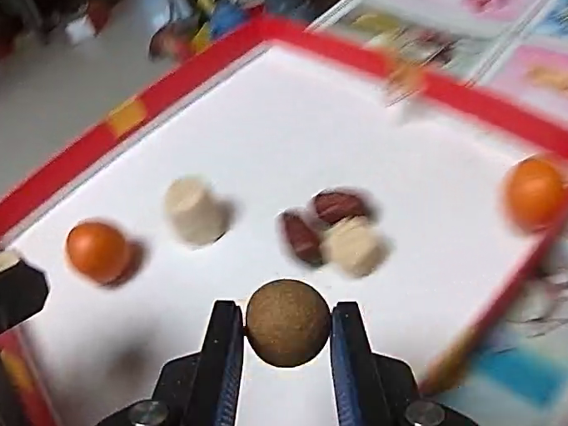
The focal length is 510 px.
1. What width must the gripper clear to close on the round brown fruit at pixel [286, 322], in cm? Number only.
1.9
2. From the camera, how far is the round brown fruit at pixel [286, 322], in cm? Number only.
11.1
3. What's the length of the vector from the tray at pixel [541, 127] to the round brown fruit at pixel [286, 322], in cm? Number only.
16.6
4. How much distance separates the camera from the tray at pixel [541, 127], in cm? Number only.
21.4
